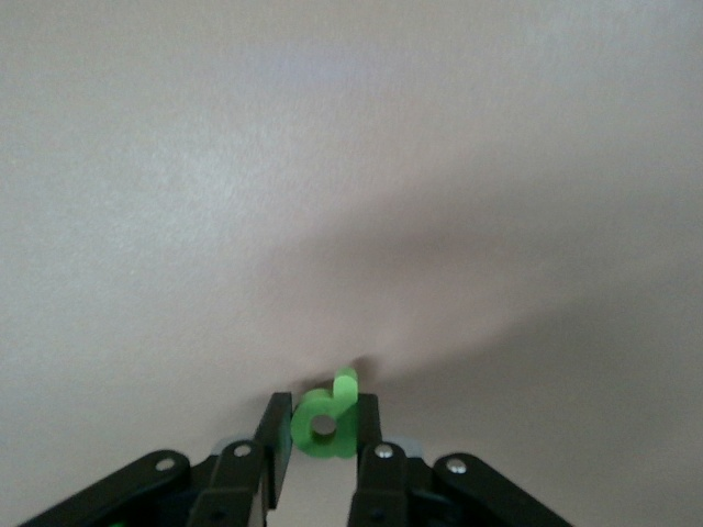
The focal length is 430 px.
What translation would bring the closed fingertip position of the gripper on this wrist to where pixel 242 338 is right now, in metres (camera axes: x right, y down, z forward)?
(-0.034, -0.030, 0.007)

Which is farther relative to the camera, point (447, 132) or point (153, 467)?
point (447, 132)

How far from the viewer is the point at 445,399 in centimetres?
17.1

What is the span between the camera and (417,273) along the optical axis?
6.50 inches

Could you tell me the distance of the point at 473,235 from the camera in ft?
0.53

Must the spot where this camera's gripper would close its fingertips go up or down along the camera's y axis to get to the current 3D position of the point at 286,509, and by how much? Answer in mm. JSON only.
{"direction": "down", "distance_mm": 44}

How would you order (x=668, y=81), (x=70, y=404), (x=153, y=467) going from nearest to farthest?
(x=153, y=467) < (x=668, y=81) < (x=70, y=404)

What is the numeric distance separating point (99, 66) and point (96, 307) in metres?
0.09

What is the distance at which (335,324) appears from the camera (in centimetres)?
16.9

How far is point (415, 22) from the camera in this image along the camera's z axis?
0.505 feet

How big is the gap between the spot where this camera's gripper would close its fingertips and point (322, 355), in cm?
2.5

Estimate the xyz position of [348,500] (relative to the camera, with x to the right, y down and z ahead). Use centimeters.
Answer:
(-0.2, 9.9, 17.8)

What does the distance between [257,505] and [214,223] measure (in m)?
0.10

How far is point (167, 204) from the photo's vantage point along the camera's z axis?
16.5 centimetres

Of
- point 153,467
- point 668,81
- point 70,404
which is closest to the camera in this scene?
point 153,467

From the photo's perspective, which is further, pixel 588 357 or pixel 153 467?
pixel 588 357

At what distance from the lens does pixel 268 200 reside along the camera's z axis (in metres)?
0.16

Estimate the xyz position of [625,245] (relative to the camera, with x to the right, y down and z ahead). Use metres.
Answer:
(0.104, -0.008, 0.162)

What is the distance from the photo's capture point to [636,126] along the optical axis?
15.6 centimetres

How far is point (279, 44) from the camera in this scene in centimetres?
15.6

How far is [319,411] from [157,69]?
5.51 inches

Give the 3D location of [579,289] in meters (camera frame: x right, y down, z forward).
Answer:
(0.087, 0.009, 0.164)

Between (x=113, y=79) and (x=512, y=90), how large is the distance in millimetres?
150

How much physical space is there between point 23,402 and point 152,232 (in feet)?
0.30

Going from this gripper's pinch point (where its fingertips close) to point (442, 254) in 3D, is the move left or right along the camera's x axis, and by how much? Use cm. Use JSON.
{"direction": "right", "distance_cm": 4.5}

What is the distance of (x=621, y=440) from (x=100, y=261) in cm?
22.2

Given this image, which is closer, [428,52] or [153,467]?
[153,467]
